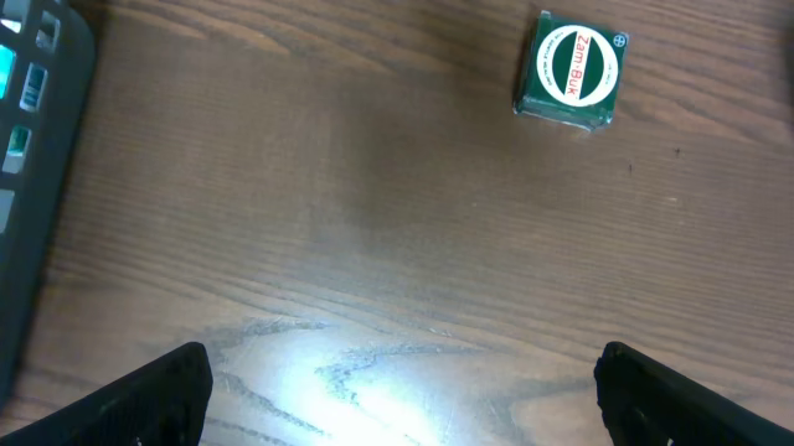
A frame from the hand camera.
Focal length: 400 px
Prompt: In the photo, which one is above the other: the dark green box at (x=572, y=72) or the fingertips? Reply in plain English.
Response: The dark green box at (x=572, y=72) appears above the fingertips in the photo.

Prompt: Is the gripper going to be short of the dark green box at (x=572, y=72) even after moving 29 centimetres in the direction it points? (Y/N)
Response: N

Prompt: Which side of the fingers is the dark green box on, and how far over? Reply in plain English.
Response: Best guess: 11.4 centimetres to the right.

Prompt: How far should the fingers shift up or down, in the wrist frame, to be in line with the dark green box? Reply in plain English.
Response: I'd say 4.6 centimetres up.

